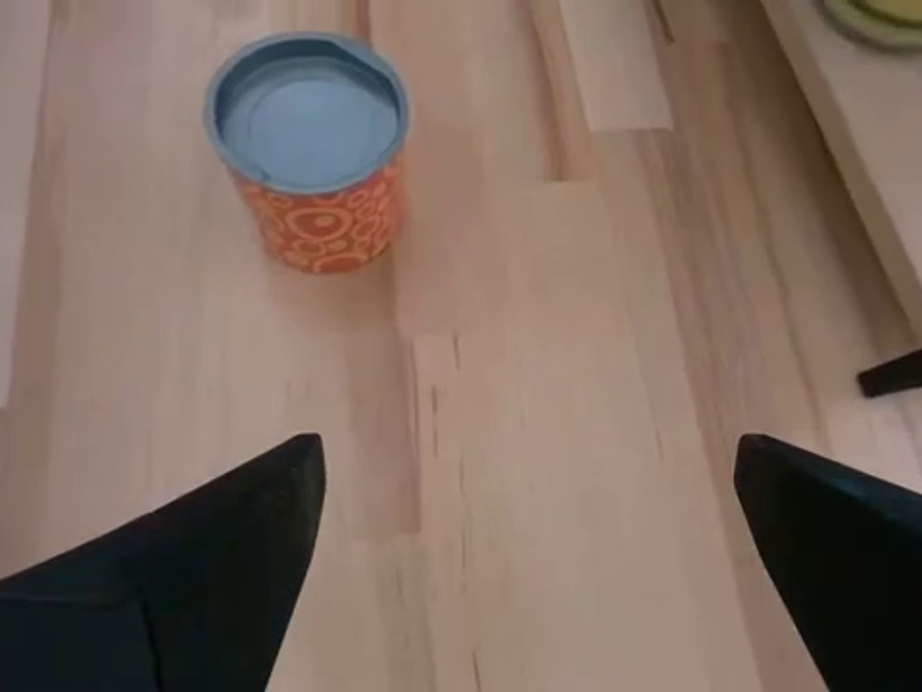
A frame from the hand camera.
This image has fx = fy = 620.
Query: Could a parallel gripper set to 0.09 meters close around the can at 304,102?
Result: yes
Query: I'd like the distance from the camera to the can at 304,102.
Result: 0.21 meters
